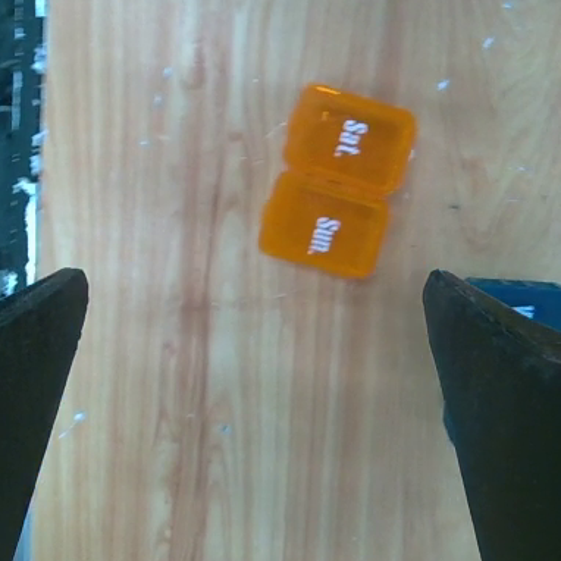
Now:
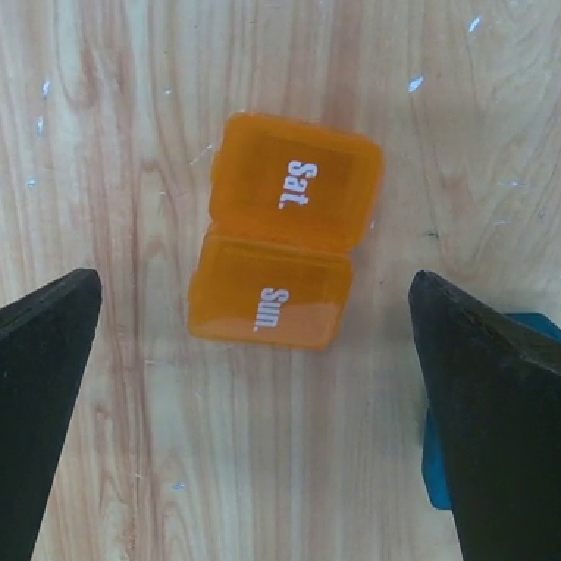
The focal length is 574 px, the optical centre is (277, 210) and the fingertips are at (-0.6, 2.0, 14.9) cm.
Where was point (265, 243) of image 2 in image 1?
[323, 182]
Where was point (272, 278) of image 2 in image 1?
[327, 210]
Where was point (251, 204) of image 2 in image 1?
[314, 152]
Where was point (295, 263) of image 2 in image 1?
[345, 200]
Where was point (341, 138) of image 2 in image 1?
[386, 108]
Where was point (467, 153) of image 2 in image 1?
[483, 141]
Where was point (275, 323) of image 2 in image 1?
[326, 249]
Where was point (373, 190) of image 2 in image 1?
[407, 160]
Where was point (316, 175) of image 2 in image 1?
[366, 132]
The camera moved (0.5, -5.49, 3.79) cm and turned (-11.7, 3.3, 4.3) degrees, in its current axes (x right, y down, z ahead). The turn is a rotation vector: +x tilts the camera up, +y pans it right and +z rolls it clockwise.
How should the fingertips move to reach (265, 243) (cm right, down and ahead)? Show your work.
Same point in image 1: (323, 182)
Lens distortion: small
With the camera's turn undone = (323, 182) rotated by (11.7, -3.3, -4.3) degrees = (284, 60)
Parallax in y = 60 − 243 = -183 px
Pixels from centre = 60 − 210 = -150 px
Depth = (focal length × move down − pixels from centre × move ahead) / parallax = (574 × (-5.49) − (-150) × 3.79) / (-183) = (-3151.26 − (-568.5)) / (-183) = -2582.76 / (-183) = 14.1 cm
Right of the camera = (x − centre x) × depth / focal length = (265 − 277) × 14.1 / 574 = -0.3 cm
Down from the camera = (y − centre y) × depth / focal length = (243 − 210) × 14.1 / 574 = 0.8 cm
Offset = (right, down, depth) − fingertips = (-0.3, 0.8, 14.1) − (-0.6, 2.0, 14.9) = (0.3, -1.2, -0.8) cm
Would closing now pinch that exact spot? maybe
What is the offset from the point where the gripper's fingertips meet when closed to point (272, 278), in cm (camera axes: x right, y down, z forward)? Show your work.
Same point in image 1: (327, 210)
Lens distortion: small
With the camera's turn undone = (327, 210) rotated by (11.7, -3.3, -4.3) degrees = (290, 89)
Parallax in y = 89 − 278 = -189 px
Pixels from centre = 89 − 210 = -121 px
Depth = (focal length × move down − pixels from centre × move ahead) / parallax = (574 × (-5.49) − (-121) × 3.79) / (-189) = (-3151.26 − (-458.59)) / (-189) = -2692.67 / (-189) = 14.2 cm
Right of the camera = (x − centre x) × depth / focal length = (272 − 277) × 14.2 / 574 = -0.1 cm
Down from the camera = (y − centre y) × depth / focal length = (278 − 210) × 14.2 / 574 = 1.7 cm
Offset = (right, down, depth) − fingertips = (-0.1, 1.7, 14.2) − (-0.6, 2.0, 14.9) = (0.5, -0.3, -0.7) cm
Would closing now pinch that exact spot? yes
